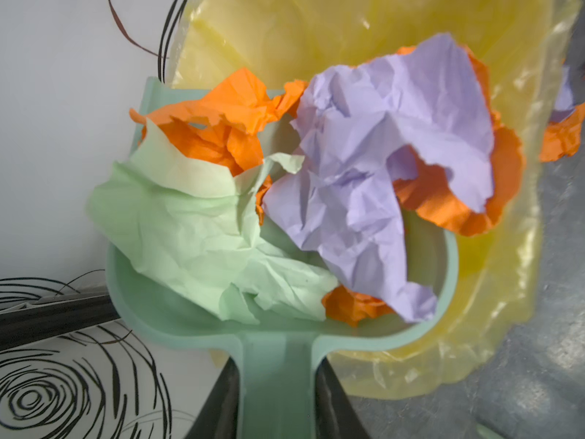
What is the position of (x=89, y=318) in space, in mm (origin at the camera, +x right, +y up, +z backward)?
(-325, -148, -370)

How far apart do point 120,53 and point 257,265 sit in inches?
12.61

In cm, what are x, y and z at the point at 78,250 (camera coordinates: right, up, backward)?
(-31.4, -4.2, -33.9)

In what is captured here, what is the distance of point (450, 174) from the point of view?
8.0 cm

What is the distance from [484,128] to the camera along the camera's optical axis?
81mm

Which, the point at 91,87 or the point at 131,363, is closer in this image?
the point at 91,87

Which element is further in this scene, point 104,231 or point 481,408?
point 481,408

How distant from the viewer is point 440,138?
3.16 inches

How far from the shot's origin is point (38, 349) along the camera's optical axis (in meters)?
0.30

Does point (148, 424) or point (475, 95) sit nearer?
point (475, 95)

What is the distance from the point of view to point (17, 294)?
0.30m

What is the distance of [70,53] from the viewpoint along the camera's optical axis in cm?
24.2

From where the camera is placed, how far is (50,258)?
1.029ft

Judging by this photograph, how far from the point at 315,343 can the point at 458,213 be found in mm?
62

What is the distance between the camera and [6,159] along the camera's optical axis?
0.777 feet

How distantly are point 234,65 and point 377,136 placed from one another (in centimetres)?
16.8

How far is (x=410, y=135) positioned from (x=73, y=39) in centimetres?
33.8
